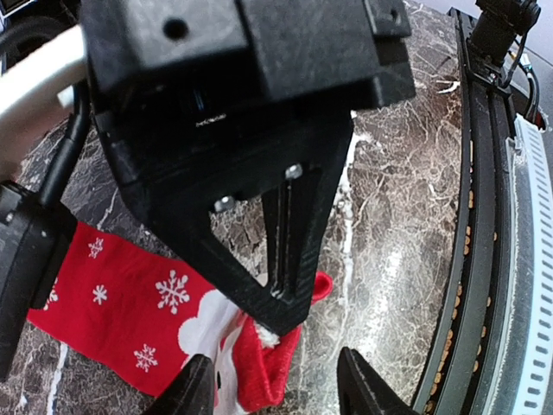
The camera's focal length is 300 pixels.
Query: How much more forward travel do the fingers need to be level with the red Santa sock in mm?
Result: 55 millimeters
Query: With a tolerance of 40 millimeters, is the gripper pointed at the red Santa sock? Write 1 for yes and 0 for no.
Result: 0
